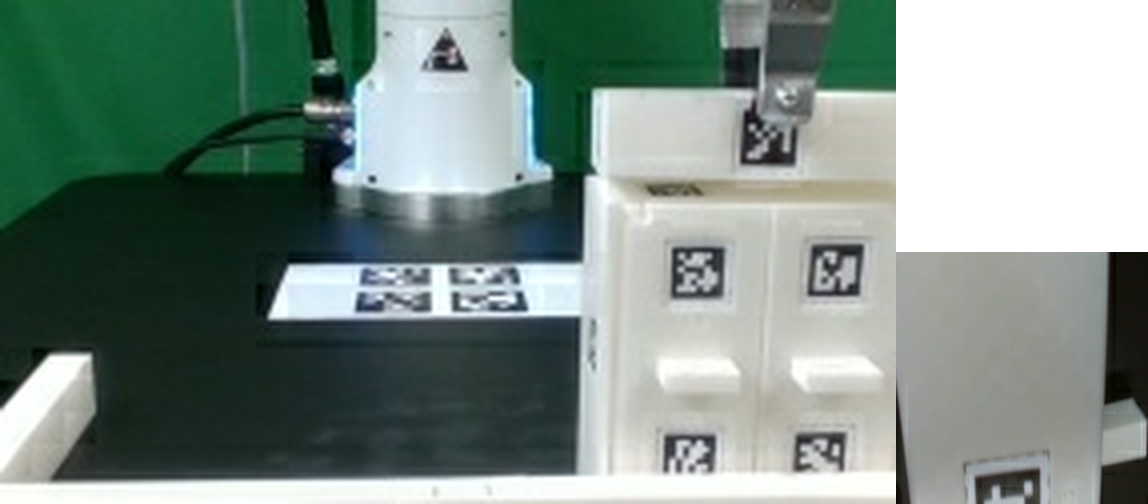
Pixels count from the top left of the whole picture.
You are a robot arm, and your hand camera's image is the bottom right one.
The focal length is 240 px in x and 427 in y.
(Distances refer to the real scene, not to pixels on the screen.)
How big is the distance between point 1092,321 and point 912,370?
1.93 inches

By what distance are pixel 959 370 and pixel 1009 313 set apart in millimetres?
16

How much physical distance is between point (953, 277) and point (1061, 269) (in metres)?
0.028

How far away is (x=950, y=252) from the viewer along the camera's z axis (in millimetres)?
59

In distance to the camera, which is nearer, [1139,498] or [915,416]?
[915,416]

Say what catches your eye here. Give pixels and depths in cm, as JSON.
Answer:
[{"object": "broad white cabinet panel", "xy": [995, 344], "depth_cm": 6.4}]

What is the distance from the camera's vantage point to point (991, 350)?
0.065 meters

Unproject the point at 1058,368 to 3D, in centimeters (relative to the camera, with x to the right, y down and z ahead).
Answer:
(1.0, -0.1, 6.8)

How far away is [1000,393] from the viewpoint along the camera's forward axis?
0.067 m

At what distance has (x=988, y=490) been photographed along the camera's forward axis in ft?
0.237

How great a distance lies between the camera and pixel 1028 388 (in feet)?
0.222

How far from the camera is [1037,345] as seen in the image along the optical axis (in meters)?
0.066

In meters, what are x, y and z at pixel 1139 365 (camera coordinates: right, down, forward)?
(0.117, -0.007, 0.249)

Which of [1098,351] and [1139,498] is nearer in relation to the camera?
[1098,351]

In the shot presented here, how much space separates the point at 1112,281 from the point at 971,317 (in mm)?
201

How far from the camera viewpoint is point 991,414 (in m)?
0.068

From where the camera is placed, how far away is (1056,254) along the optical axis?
0.204 feet
